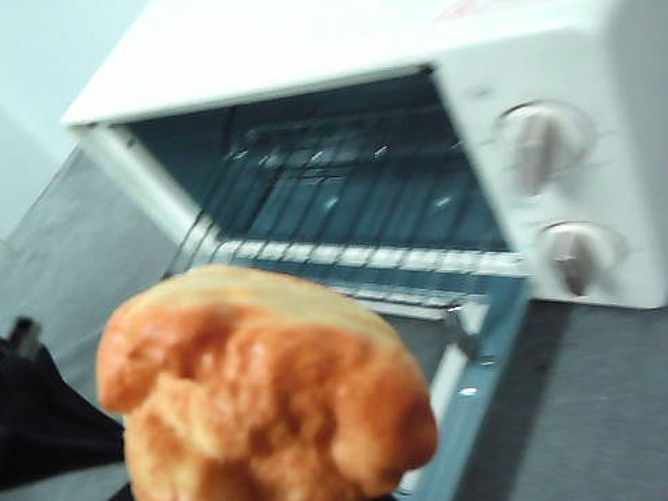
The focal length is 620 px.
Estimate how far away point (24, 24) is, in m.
1.100
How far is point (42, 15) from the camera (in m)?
1.062
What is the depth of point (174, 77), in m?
0.382
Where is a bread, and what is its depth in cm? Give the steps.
Position in the image: (265, 427)
Endpoints: (104, 332), (368, 500)
Size in the image = √((368 - 104)² + (500 - 332)²) = 313 px
Real size ≈ 4.3 cm
Distance = focal length × real size / size in the image = 620 × 4.3 / 313 = 8.5 cm
